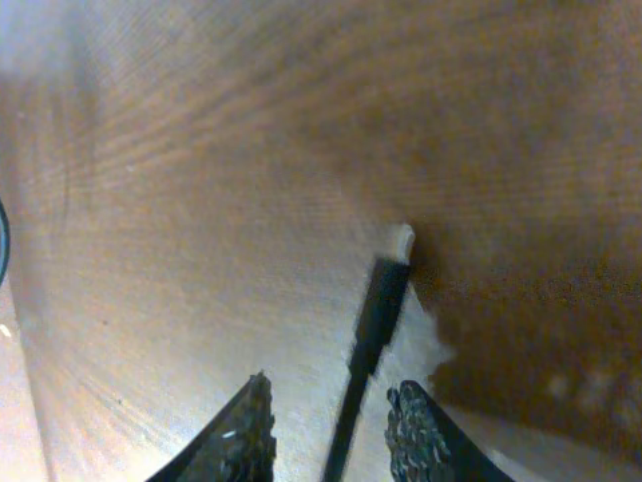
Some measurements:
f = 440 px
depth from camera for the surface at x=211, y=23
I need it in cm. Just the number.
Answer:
14.6
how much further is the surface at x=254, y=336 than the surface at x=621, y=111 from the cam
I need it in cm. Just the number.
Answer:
9.1
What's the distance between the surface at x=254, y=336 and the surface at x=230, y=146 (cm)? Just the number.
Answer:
6.6
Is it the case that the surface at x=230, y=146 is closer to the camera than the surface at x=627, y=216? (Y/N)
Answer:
N
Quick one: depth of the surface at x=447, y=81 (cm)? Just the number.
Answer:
8.4
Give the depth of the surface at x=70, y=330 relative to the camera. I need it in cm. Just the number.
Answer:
40.2
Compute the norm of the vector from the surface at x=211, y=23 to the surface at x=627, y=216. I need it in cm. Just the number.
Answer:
13.6
